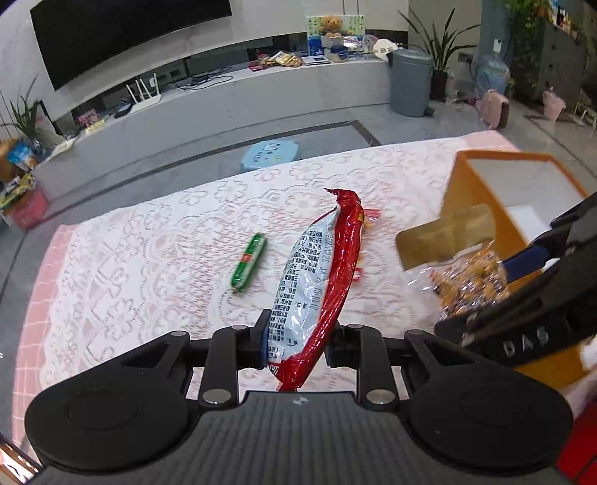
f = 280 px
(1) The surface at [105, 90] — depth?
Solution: Around 124.8 cm.
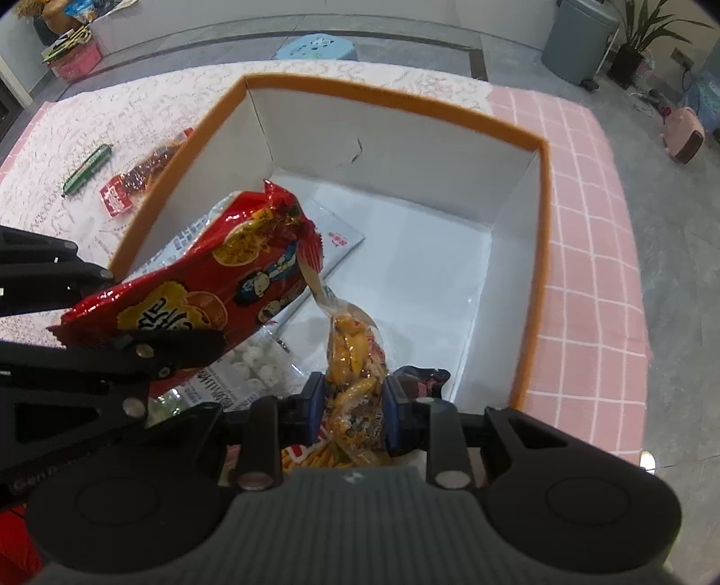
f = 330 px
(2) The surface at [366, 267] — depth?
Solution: Around 22.3 cm.
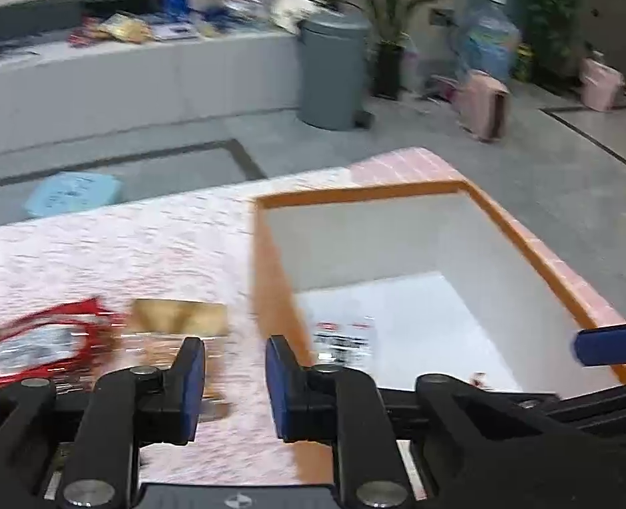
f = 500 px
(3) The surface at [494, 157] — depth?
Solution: Around 170.9 cm.
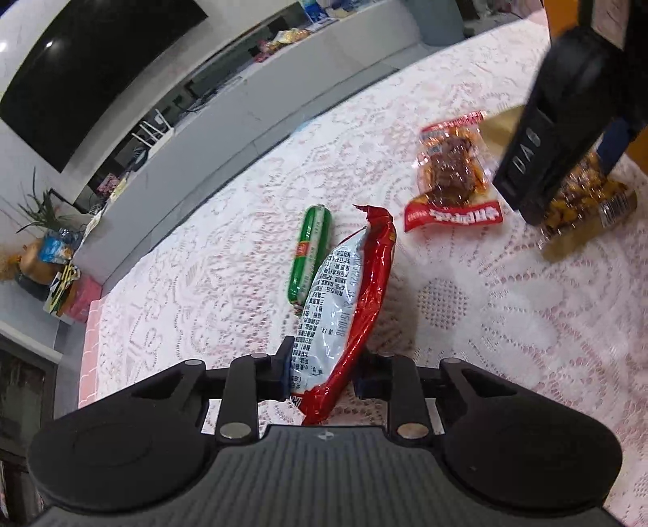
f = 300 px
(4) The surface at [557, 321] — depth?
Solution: Around 13.1 cm.
